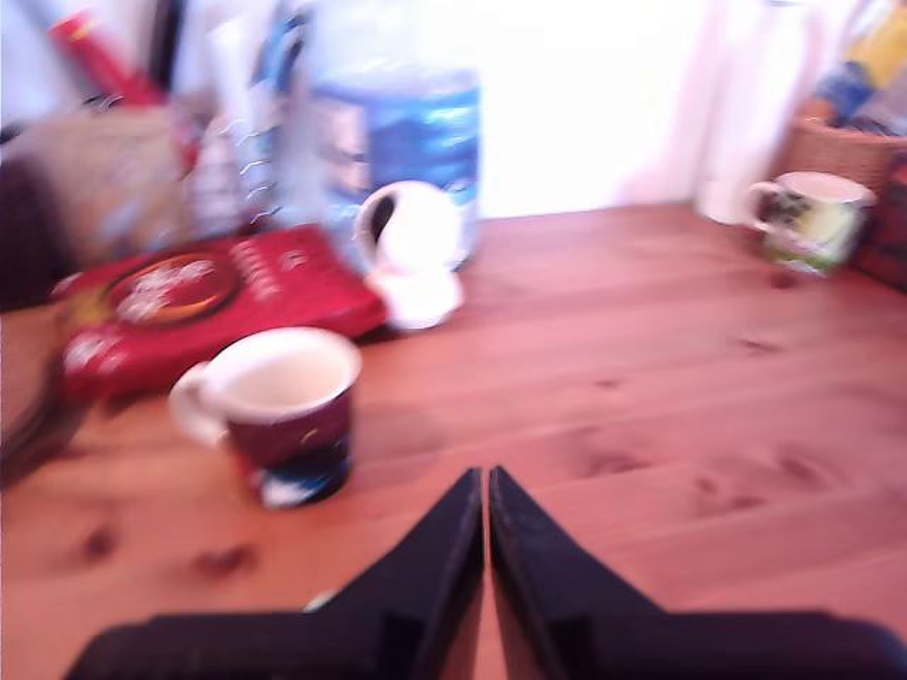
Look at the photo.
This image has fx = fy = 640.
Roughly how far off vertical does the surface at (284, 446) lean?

8°

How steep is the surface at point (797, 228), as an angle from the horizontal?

85°

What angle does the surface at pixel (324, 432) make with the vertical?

7°

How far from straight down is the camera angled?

56°

